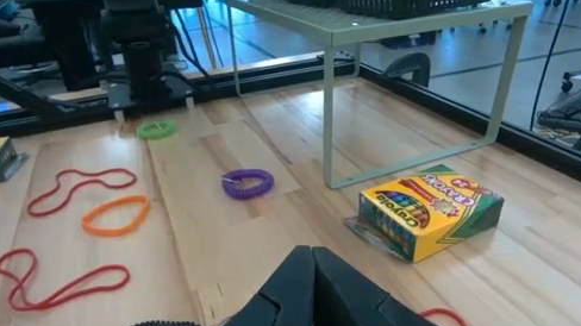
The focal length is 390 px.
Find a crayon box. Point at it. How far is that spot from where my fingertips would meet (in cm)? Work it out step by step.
Where the fingertips would meet: at (317, 261), depth ≈ 10.9 cm
Crayon box: at (425, 211), depth ≈ 31.2 cm
Forward = object depth − fingertip depth = 31.2 − 10.9 = 20.3 cm
Right of the fingertips ≈ 10.7 cm
Down from the fingertips ≈ -0.6 cm
Distance = √(forward² + right² + down²) = √(20.3² + 10.7² + (-0.6)²) = 23.0 cm
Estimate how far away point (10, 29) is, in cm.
88.9
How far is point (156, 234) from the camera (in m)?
0.35
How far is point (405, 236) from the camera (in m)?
0.30
